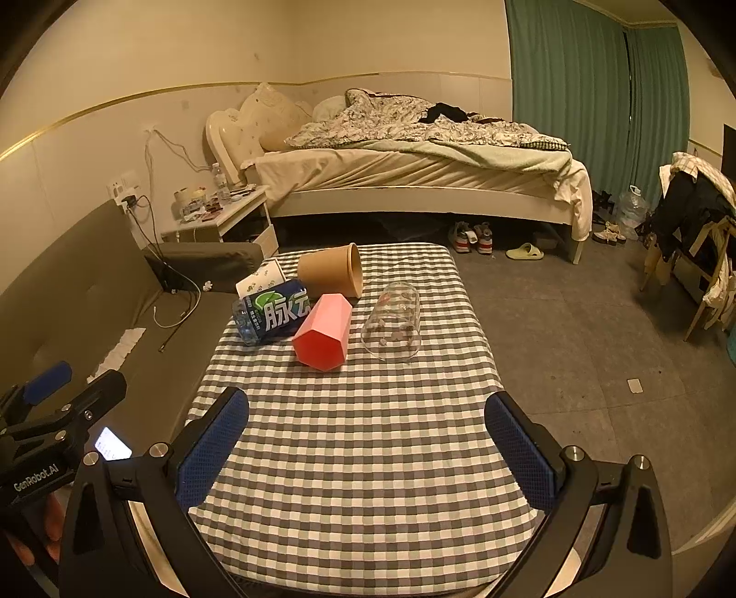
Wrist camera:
Question: Estimate the camera's range to the white patterned paper cup.
Answer: 422 mm

Question: From the checkered table @ (x=359, y=460), how far is the point at (x=431, y=458)?
Answer: 73 mm

Question: Guess how far the point at (x=222, y=146) is from the lens.
Answer: 1244 mm

Question: At which pixel can you see a brown paper cup, and how far away, in millimetres?
Answer: (x=332, y=274), 409 mm

Question: What depth does the camera see the blue bottle at?
Answer: 370 mm

